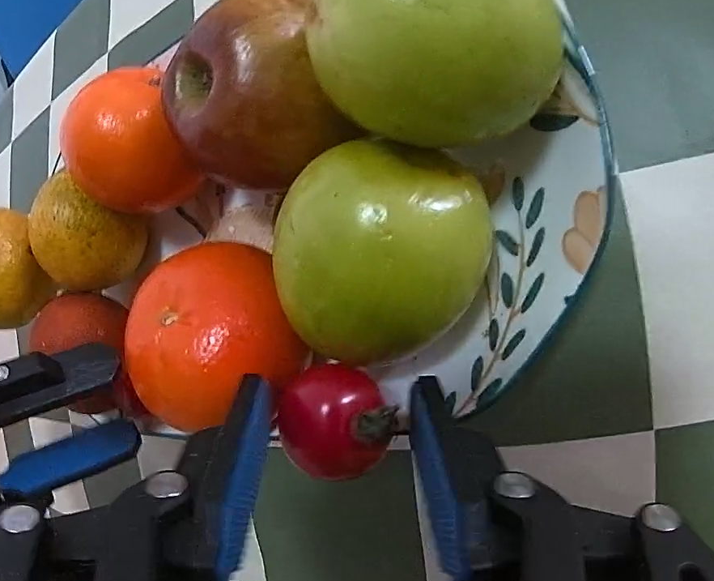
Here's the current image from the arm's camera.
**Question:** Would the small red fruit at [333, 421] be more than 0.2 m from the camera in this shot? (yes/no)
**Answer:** No

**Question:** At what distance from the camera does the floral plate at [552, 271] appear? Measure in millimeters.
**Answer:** 118 mm

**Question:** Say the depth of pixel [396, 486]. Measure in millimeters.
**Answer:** 166 mm

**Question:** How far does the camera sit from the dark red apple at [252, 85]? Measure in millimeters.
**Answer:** 115 mm

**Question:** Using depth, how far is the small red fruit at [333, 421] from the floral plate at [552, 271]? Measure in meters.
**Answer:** 0.065 m

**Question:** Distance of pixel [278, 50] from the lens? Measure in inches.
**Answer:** 4.4 in

